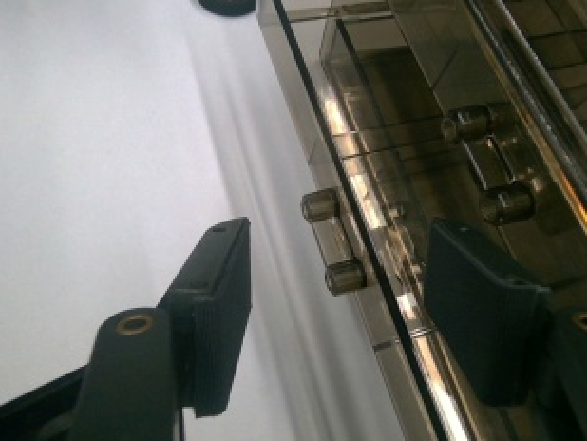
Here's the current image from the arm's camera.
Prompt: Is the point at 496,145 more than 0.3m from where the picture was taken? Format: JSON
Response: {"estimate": false}

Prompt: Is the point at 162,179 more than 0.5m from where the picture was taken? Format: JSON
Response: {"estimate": false}

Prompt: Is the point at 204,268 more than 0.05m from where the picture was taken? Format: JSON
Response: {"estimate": true}

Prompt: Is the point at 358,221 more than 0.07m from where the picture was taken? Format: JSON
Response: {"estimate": true}

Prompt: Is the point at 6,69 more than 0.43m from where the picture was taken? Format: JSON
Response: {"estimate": false}

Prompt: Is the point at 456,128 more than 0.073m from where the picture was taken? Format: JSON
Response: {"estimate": true}

